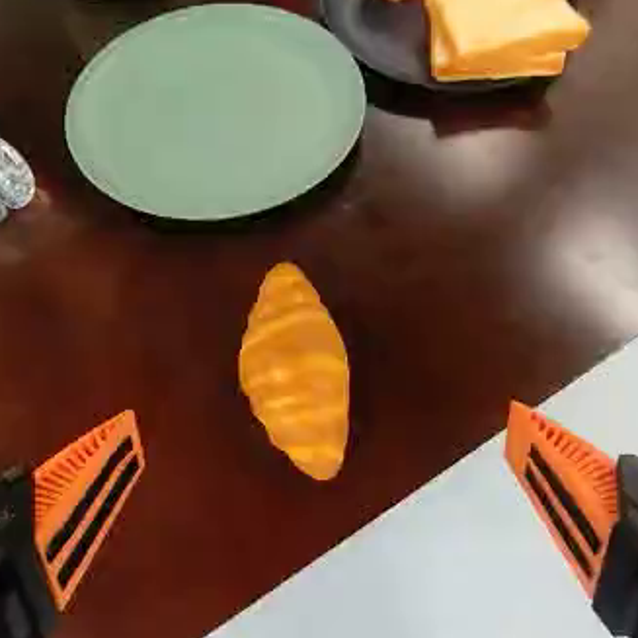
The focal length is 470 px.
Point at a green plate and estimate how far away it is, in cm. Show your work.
Location: (215, 112)
Endpoints: (67, 112), (363, 112)
Apparent size = 363 - 67 = 296 px
True size: about 25.2 cm
Depth = focal length * true size / apparent size = 470 * 25.2 / 296 = 40.0 cm
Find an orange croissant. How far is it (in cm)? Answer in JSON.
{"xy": [293, 356], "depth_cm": 27.6}
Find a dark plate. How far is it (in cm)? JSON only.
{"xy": [383, 34], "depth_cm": 45.6}
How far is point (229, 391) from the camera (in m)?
0.313
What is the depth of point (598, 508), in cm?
12.5
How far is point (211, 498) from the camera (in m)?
0.285
